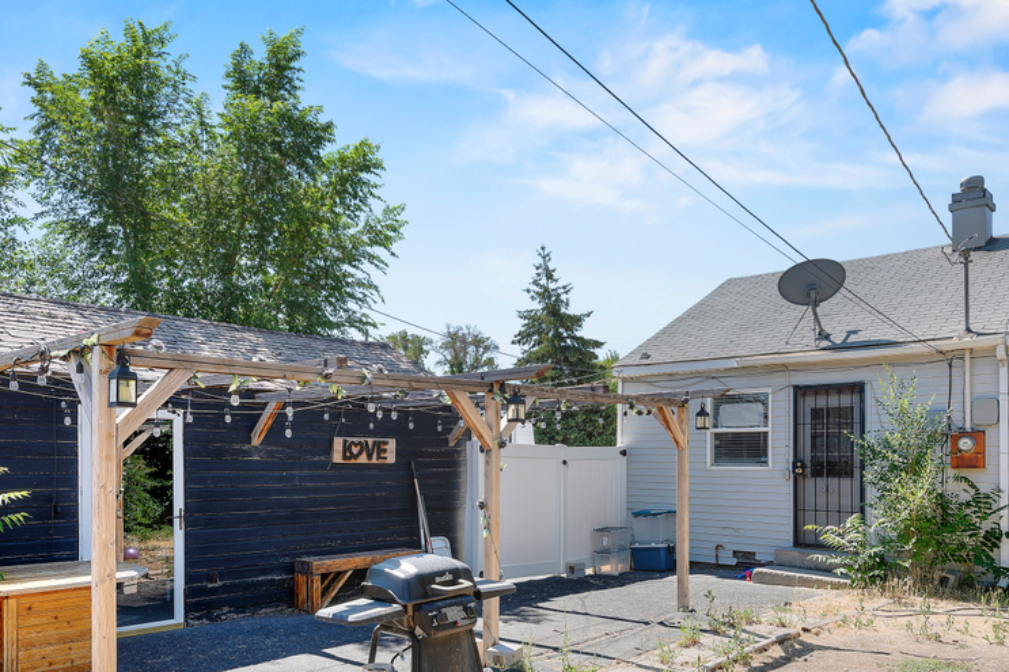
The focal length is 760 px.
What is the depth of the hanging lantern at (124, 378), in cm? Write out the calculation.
Endpoints: (120, 349), (120, 407)
True size ≈ 28.3 cm
Apparent size = 407 − 349 = 58 px
Distance from the camera = focal length × true size / apparent size = 760 × 28.3 / 58 = 370.8 cm
